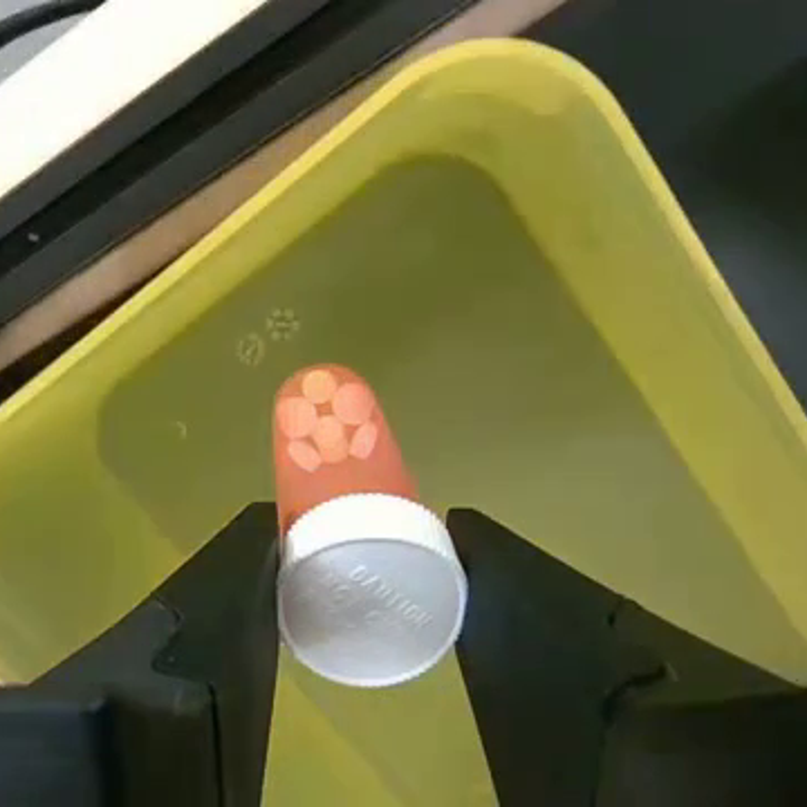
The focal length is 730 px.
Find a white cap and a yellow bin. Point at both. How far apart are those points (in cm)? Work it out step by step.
White cap: at (370, 572), depth ≈ 8.4 cm
Yellow bin: at (465, 256), depth ≈ 16.7 cm
Offset in the image plane ≈ 6.2 cm
Depth offset = 16.7 - 8.4 = 8.3 cm
Straight-line distance = sqrt(offset in the image plane^2 + depth offset^2) = sqrt(6.2^2 + 8.3^2) = 10.4 cm
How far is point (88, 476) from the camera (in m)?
0.182
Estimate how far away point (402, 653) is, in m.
0.088
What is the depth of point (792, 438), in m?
0.104
